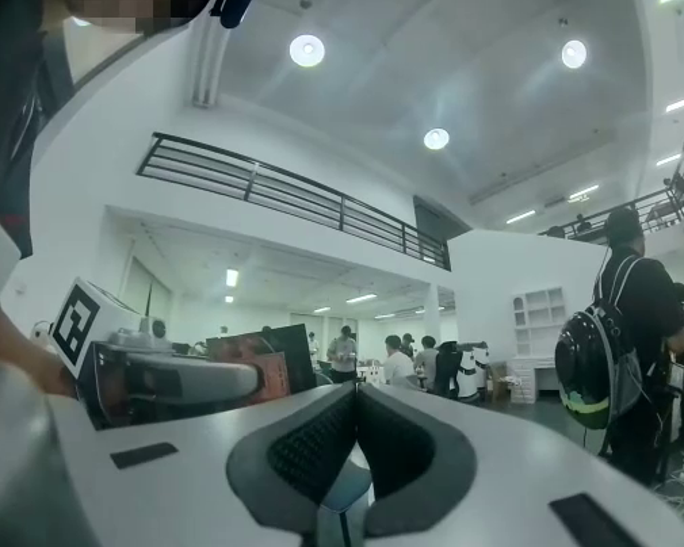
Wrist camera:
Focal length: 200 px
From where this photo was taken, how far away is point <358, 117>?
13.6 ft
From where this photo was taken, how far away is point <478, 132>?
14.1 ft
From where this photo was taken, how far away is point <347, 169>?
14.7 ft
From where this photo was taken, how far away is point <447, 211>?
20.3 ft
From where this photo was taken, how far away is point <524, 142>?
13.6 ft
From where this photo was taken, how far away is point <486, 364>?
11.0 ft
